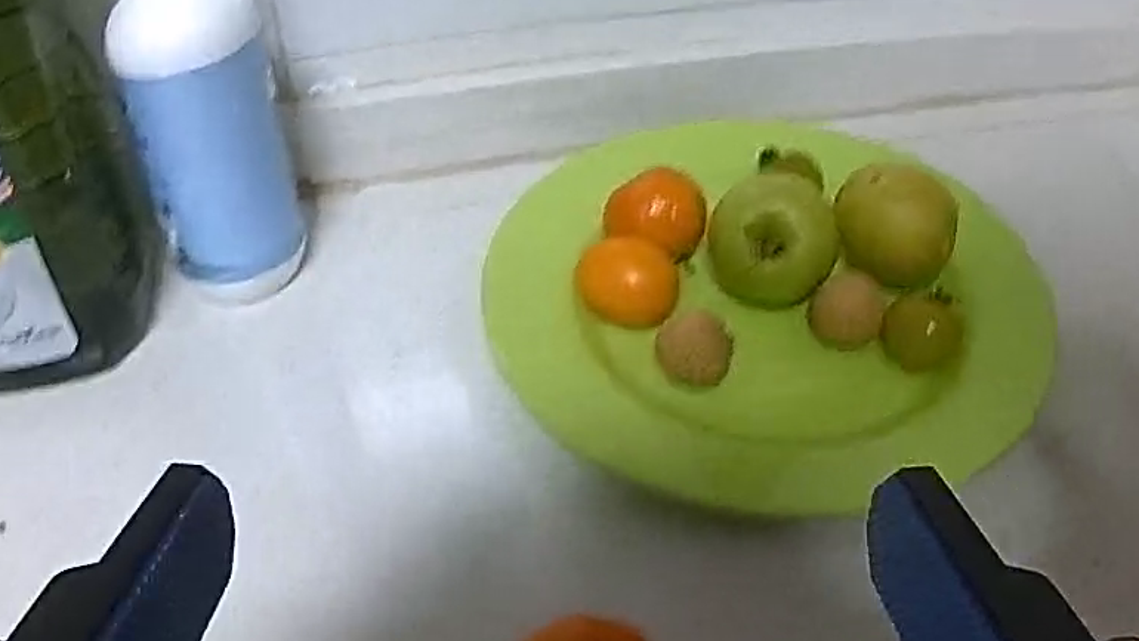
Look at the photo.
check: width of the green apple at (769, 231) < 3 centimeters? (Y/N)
N.
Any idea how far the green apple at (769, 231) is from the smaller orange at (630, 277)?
I get 5.3 centimeters.
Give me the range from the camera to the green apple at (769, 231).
Its depth is about 32.3 centimeters.
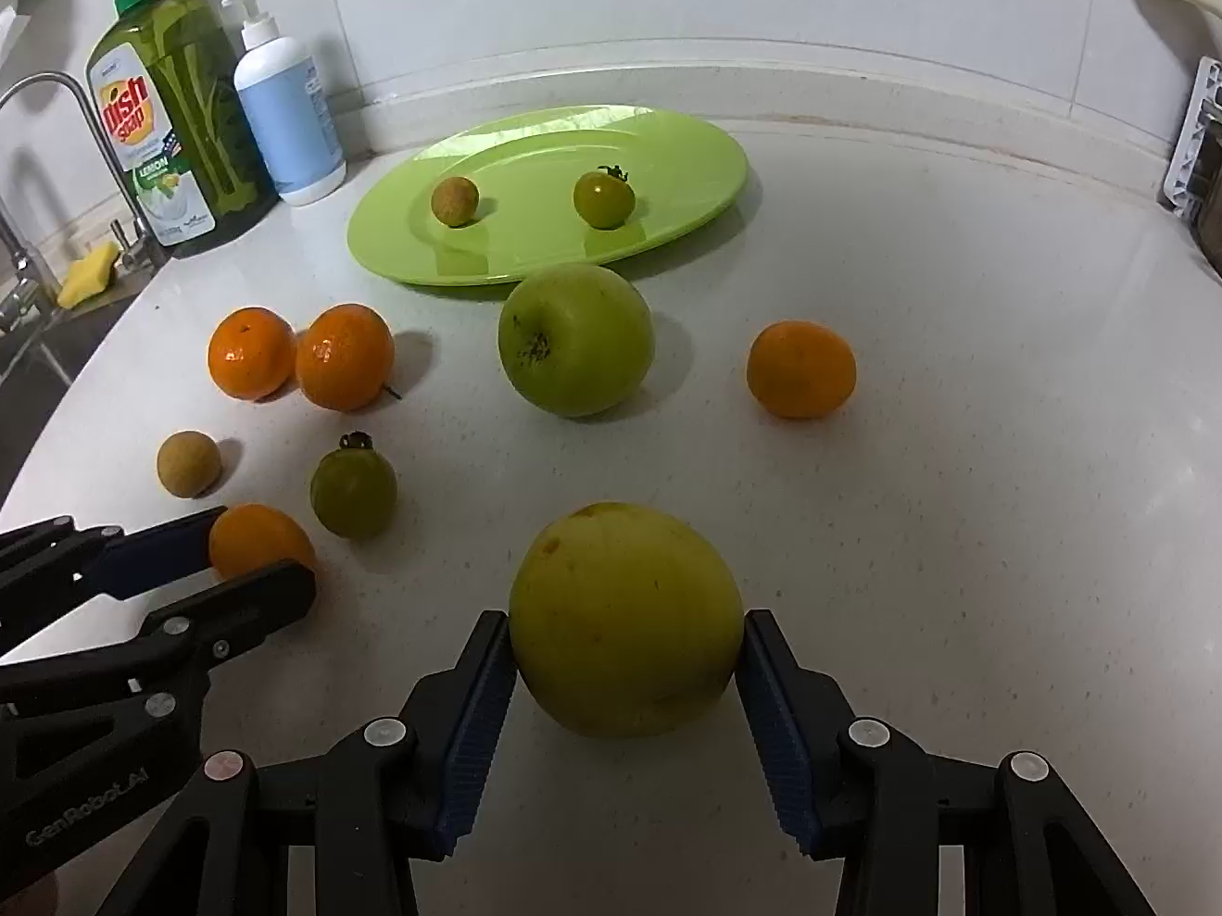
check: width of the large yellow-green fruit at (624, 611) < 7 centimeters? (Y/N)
Y.
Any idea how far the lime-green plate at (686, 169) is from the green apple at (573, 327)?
I get 17.6 centimeters.
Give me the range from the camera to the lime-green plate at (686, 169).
Its depth is about 27.9 centimeters.
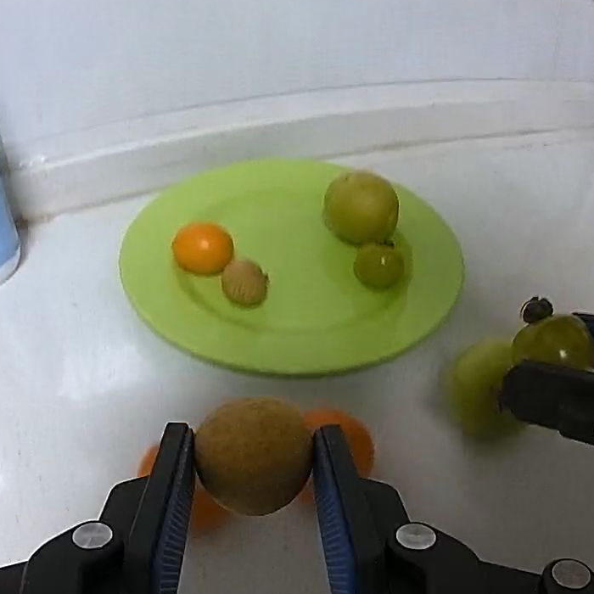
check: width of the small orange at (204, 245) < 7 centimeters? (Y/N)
Y.
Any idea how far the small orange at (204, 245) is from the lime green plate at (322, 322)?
I get 8.5 centimeters.
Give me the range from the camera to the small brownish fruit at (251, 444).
Its depth is about 10.7 centimeters.
